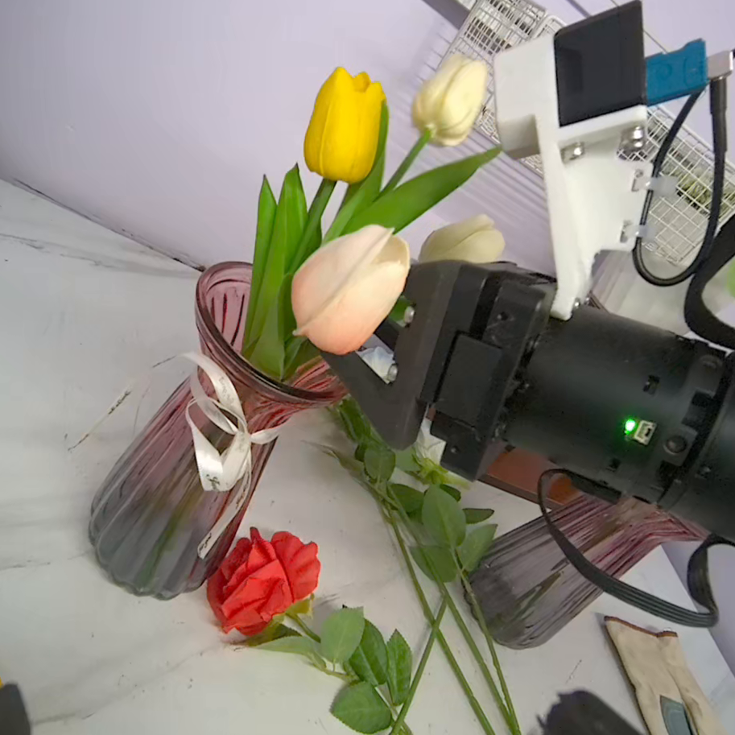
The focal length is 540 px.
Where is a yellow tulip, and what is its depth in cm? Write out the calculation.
Location: (346, 113)
Edges: (311, 118), (379, 133)
Size in the image = √((379 − 311)² + (133 − 118)²) = 70 px
True size ≈ 3.2 cm
Depth = focal length × true size ÷ size in the image = 540 × 3.2 ÷ 70 = 24.7 cm
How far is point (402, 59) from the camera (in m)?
0.554
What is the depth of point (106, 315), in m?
0.558
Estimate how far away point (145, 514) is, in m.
0.344
